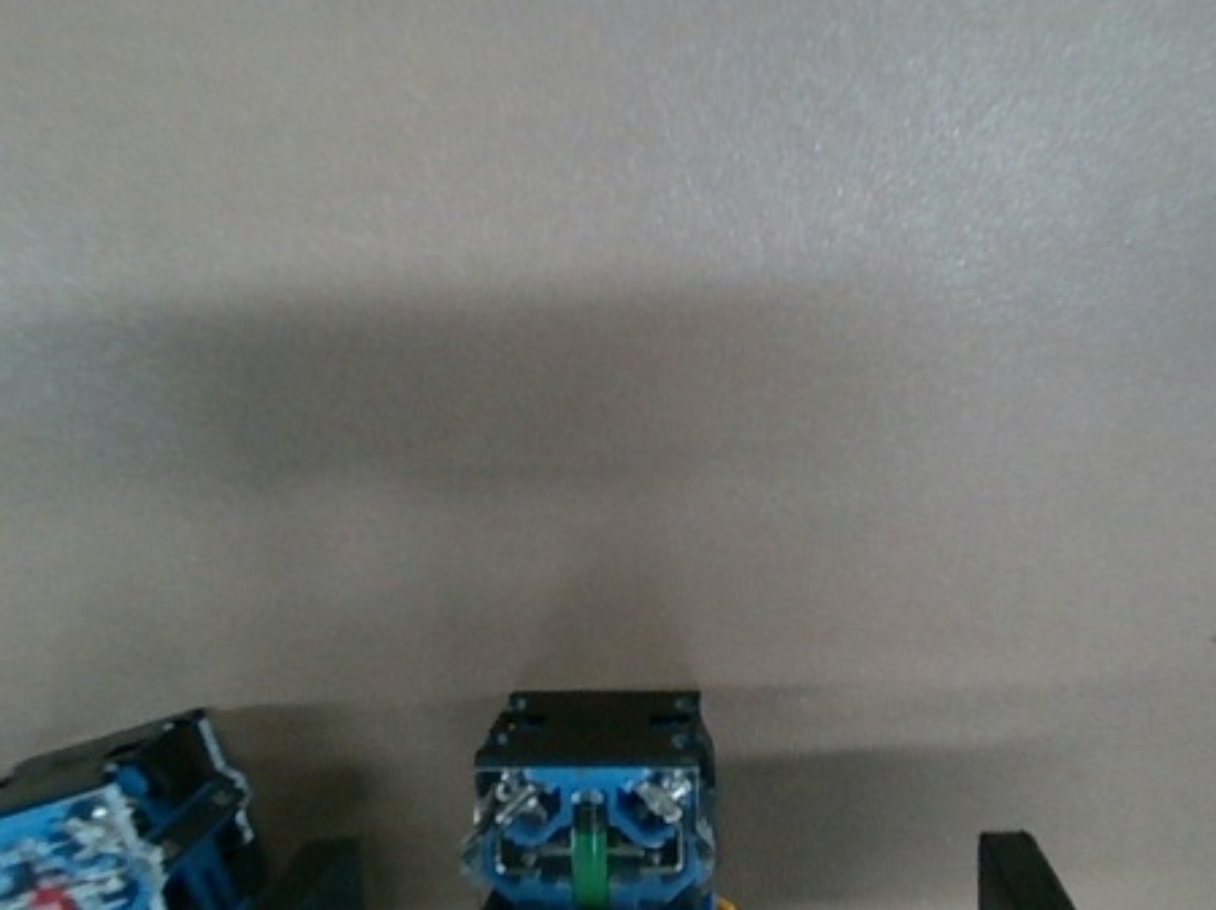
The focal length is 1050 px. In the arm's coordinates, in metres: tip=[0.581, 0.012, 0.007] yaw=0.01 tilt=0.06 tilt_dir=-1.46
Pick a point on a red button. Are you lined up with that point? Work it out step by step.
Red button: at (594, 905)
Going straight down, the gripper lands at: (671, 854)
Offset right in the image ≈ -0.010 m
Offset up in the image ≈ -0.001 m
Image right, in the arm's axes = (cos(yaw), sin(yaw)) = (cos(0.01), sin(0.01)) = (1.000, 0.010)
Image up, in the arm's axes = (-sin(yaw), cos(yaw)) = (-0.010, 1.000)
Move = offset right · image right + offset up · image up = -0.010 · (1.000, 0.010) + (-0.001) · (-0.010, 1.000) = (-0.010, -0.001) m
Goal = tip + move = (0.581, 0.012) + (-0.010, -0.001) = (0.571, 0.011) m
Distance to move = √((-0.010)² + (-0.001)²) = 0.010 m
Lined up (within 0.02 m)? 0.010 < 0.02, so yes
